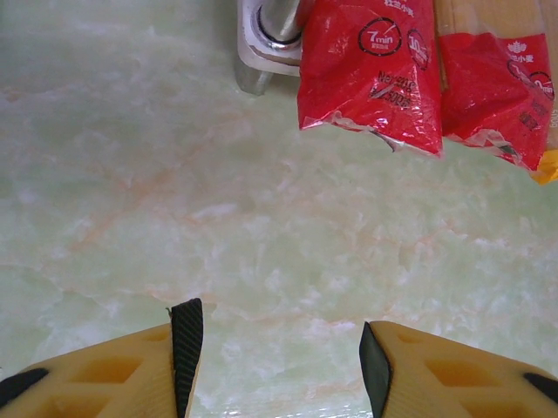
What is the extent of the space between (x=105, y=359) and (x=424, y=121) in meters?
0.174

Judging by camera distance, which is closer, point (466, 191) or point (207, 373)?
point (207, 373)

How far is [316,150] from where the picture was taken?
0.856ft

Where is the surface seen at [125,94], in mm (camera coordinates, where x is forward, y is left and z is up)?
(222, 100, 75)

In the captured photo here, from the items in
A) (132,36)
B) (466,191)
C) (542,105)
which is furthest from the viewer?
(466,191)

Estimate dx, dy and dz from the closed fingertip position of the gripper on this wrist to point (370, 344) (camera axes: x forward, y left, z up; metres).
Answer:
(-0.009, -0.022, -0.004)

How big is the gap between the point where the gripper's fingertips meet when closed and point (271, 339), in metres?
0.147

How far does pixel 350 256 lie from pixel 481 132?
0.121 meters

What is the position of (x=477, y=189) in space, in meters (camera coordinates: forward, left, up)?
(0.308, -0.179, 0.017)

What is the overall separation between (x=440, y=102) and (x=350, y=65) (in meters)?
0.060

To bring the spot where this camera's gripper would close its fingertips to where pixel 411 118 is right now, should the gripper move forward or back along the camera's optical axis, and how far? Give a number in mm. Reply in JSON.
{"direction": "forward", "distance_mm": 81}

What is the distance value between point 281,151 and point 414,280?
0.485 feet

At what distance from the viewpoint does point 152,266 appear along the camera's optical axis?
0.699ft

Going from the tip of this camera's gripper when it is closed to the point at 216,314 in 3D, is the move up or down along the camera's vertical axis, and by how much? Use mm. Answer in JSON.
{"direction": "down", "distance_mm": 39}

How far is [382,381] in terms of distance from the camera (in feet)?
0.256

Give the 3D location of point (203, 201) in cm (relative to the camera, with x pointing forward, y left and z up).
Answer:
(22.9, 5.0, 0.5)

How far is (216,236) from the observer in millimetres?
229

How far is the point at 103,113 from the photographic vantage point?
216mm

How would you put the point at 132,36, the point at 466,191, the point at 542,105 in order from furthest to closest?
the point at 466,191 → the point at 132,36 → the point at 542,105

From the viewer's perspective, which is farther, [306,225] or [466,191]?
[466,191]

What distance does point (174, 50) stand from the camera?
0.237m

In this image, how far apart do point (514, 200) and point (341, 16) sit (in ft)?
0.857

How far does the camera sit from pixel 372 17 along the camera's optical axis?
164mm

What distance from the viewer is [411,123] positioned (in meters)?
0.178

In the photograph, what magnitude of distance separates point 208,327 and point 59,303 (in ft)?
0.286

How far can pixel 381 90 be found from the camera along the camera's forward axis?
0.163 metres

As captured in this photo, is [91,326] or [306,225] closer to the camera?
[91,326]
